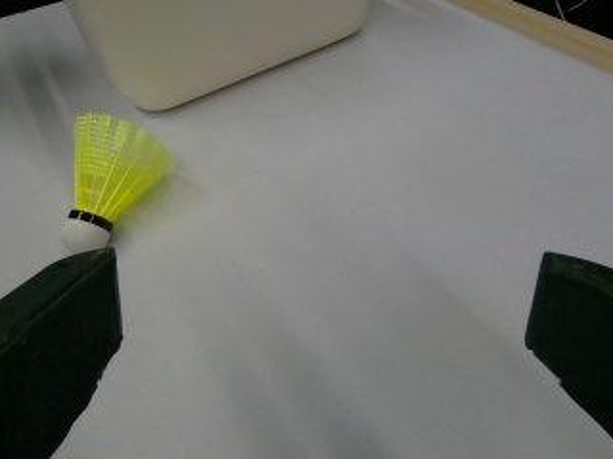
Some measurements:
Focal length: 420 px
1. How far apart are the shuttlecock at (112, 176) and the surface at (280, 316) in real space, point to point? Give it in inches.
5.1 in
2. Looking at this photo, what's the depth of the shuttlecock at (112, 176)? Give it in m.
Roughly 0.243 m from the viewpoint.
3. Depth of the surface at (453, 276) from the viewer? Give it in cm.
Its depth is about 23.9 cm.
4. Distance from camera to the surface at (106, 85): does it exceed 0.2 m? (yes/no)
yes
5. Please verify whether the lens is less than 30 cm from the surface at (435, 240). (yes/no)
yes
